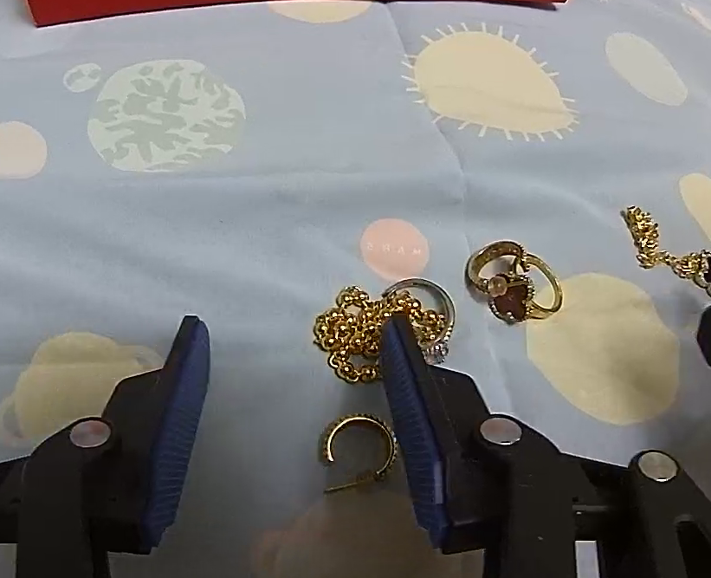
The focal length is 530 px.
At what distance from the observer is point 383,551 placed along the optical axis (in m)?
0.12

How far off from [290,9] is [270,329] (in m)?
0.13

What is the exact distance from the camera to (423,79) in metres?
0.18

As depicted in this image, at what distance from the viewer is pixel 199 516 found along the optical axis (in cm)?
11.2

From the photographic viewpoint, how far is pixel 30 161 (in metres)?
0.14

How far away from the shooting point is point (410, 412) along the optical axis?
9.8 centimetres

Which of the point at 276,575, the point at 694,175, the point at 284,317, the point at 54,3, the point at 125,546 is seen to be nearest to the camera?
the point at 125,546

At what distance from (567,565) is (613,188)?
0.489ft

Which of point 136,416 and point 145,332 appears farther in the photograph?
point 145,332

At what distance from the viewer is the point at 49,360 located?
11.9cm

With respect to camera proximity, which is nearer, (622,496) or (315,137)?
(622,496)

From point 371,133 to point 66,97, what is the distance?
0.343 ft

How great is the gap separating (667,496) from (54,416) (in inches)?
5.02

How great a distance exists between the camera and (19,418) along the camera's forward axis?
111mm

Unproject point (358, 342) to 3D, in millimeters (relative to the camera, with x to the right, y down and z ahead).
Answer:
(1, 14, 136)

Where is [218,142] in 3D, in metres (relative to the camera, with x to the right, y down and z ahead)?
(-0.042, -0.044, 0.155)

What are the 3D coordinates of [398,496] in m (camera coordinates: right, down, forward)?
(0.011, 0.050, 0.122)

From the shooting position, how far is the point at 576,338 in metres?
0.15

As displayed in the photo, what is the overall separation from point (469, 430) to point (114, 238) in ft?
0.34

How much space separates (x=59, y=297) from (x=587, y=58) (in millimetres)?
224

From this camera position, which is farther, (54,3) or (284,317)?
(54,3)

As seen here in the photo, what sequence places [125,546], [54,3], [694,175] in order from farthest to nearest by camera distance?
[694,175], [54,3], [125,546]

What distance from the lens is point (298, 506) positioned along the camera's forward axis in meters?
0.12
